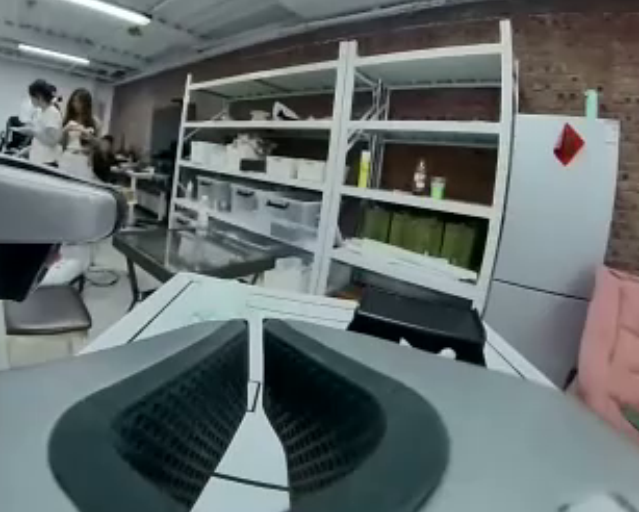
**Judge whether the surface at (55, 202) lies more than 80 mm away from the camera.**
Yes.

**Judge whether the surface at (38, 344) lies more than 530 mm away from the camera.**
Yes.

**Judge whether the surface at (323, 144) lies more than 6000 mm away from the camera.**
No.

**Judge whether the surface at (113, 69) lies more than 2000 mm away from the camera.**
Yes.

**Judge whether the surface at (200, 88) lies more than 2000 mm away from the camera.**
Yes.

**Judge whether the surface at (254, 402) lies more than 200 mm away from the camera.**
Yes.

